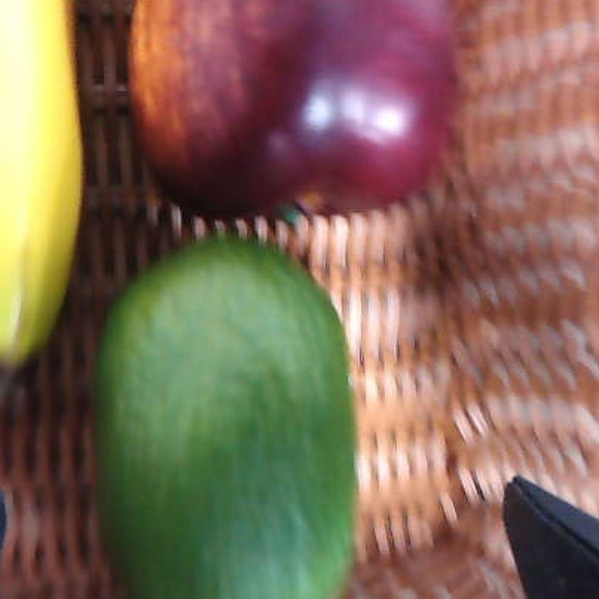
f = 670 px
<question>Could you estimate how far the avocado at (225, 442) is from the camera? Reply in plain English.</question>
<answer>Its depth is about 11.9 cm.</answer>
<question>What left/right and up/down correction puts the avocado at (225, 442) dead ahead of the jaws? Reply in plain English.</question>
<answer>Go 0.7 cm to the left and 1.2 cm up.</answer>
